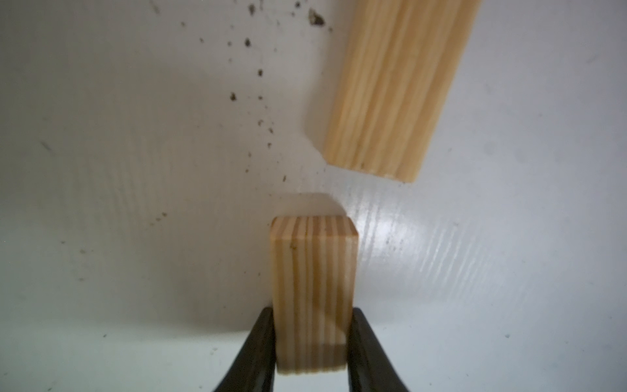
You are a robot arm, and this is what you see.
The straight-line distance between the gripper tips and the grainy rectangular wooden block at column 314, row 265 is 1.4 inches.
